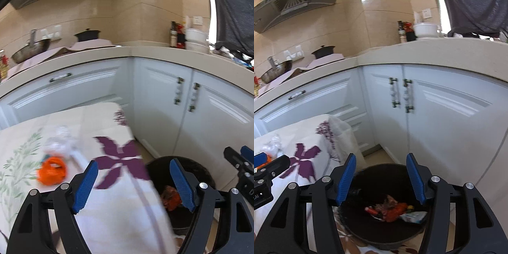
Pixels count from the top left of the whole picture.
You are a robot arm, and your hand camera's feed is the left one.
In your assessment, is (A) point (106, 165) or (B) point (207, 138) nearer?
(A) point (106, 165)

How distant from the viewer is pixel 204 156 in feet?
1.387

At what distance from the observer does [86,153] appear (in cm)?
21.0

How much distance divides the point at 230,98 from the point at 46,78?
74.5 centimetres

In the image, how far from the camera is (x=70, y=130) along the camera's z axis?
0.269 metres

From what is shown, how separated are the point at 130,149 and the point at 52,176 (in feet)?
0.468

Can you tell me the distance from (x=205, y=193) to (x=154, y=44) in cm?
89.2

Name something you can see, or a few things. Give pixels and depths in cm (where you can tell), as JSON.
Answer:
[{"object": "crumpled orange bag", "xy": [52, 173], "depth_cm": 14.0}, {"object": "clear plastic bag", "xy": [61, 140]}, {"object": "black trash bin", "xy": [200, 168], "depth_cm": 35.3}]

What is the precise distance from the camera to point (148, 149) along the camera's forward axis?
87.4 centimetres

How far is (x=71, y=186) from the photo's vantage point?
7.3 cm

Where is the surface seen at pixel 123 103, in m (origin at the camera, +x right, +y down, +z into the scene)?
(-0.026, -0.154, 0.782)

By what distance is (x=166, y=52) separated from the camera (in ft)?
1.276

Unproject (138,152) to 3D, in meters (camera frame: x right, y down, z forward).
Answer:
(0.020, 0.046, 0.208)

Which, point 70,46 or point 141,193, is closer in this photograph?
point 141,193

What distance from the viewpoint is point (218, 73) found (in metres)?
0.249

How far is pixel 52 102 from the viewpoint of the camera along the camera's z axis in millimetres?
525

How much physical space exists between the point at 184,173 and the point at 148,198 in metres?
0.084

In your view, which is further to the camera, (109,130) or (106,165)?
(109,130)
